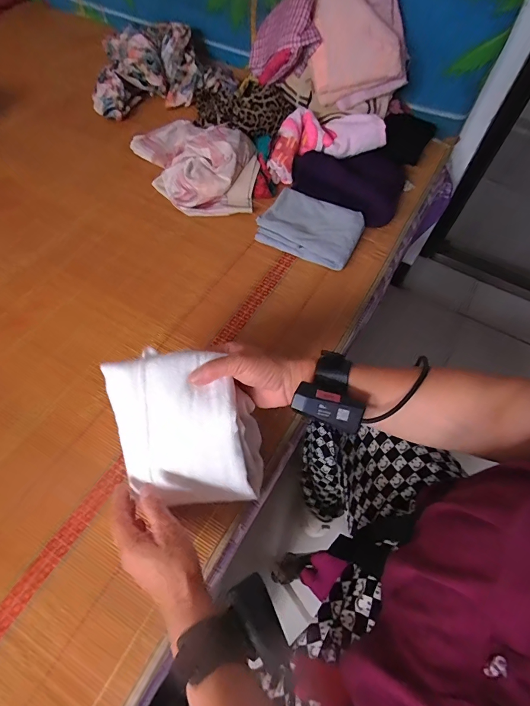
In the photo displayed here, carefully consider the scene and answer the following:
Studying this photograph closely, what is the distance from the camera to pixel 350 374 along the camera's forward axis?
0.39 meters

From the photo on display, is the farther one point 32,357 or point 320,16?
point 320,16

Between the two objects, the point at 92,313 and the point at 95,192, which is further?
the point at 95,192

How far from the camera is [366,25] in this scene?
0.67 meters

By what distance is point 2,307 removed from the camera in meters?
0.60

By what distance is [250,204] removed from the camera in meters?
0.76

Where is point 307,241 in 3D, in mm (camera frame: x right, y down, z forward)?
(80, -207, 676)

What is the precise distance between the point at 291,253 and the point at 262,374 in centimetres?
37.1

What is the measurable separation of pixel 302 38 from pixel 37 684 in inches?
40.96

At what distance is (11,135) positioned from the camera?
835 mm

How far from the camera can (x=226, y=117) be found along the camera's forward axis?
0.75 meters

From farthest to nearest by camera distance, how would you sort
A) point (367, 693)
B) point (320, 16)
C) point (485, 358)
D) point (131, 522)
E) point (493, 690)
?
point (485, 358)
point (320, 16)
point (131, 522)
point (367, 693)
point (493, 690)

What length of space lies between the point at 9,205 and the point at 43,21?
37.22 inches

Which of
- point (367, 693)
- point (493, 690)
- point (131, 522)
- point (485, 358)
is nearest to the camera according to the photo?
point (493, 690)

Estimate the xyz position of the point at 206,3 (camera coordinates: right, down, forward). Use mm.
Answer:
(-149, -891, 928)

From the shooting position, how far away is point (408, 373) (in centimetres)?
37.9

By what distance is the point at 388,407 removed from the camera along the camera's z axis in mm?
368

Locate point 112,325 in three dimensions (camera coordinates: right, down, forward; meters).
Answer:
(-0.250, -0.046, 0.597)

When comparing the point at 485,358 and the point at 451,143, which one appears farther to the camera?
the point at 485,358

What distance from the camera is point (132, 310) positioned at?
61.4 centimetres

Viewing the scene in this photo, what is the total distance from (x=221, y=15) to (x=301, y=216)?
26.22 inches

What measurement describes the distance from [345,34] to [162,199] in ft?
1.51

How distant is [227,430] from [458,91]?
1.05 meters
